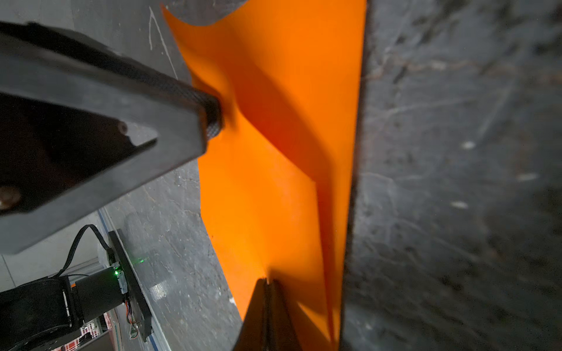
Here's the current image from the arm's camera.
Of point (485, 11) and point (293, 290), nearest the camera position is point (485, 11).
The estimated depth of point (284, 278) from the camera is 8.6 cm.
Point (257, 265) and point (354, 238) differ in depth, and the closer of them is point (354, 238).
